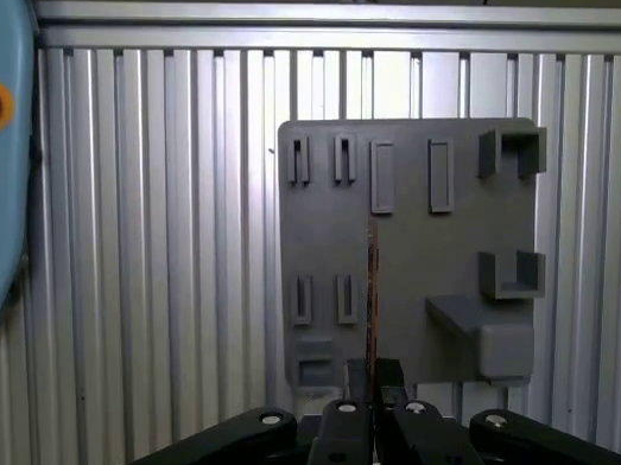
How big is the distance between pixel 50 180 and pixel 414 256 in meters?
0.30

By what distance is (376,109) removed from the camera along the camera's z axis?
0.38 meters

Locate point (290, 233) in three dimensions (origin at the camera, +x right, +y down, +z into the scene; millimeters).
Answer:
(-16, 1, 376)

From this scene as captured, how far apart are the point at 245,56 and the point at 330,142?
0.323 feet

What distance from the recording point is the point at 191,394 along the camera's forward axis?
1.282 feet

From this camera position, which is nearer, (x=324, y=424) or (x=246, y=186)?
(x=324, y=424)

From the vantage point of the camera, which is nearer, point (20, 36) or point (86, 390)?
point (20, 36)

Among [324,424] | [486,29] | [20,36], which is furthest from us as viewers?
[486,29]

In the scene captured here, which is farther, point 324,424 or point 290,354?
point 290,354

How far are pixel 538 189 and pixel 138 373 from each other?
14.33 inches

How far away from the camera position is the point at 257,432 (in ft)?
0.34

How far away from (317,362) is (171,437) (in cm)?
14.4

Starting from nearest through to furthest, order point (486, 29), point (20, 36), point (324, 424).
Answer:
point (324, 424)
point (20, 36)
point (486, 29)

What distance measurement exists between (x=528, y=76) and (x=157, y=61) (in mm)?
298

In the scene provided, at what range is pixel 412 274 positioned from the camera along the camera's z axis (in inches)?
14.76

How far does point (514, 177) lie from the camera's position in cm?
37.1

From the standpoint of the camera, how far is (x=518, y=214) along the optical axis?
0.37 meters

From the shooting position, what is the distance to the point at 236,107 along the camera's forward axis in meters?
0.38

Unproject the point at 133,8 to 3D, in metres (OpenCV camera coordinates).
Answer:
(-0.138, -0.174, 0.376)

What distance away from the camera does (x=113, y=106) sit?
38.3 cm

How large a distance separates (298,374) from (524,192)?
230mm

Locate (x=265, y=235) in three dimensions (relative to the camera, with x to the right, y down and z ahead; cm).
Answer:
(-3.6, 0.3, 38.5)

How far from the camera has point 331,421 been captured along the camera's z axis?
105 mm
